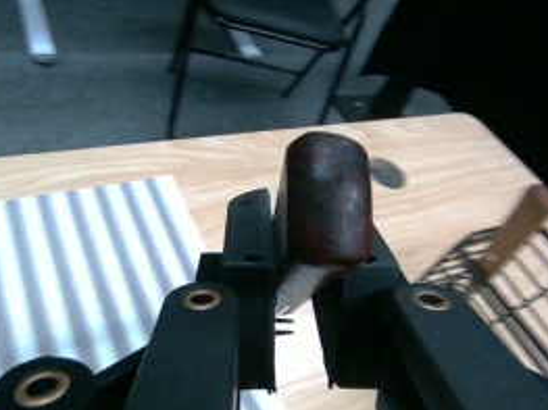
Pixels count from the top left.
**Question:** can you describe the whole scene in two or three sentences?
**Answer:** a black gripper is holding something with a dark brown handle over a light wood-grain table. a grey and white striped cloth or mat lies on the left, and a wire basket with a wooden handle sits on the right. behind the table there's a dark folding chair on a grey floor.

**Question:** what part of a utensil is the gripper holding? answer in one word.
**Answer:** handle

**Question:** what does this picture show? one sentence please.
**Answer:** a black robot gripper holds a utensil with a dark wooden handle above a light wood table.

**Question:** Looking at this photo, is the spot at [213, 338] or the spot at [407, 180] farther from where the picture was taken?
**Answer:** The spot at [407, 180]

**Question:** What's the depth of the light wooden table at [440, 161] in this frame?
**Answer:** 22.9 inches

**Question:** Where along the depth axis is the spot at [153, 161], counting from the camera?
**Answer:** 16.5 inches

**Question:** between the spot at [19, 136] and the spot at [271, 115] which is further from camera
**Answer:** The spot at [271, 115]

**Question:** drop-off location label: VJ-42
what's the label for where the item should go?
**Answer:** the drop-off location label is VJ-42.

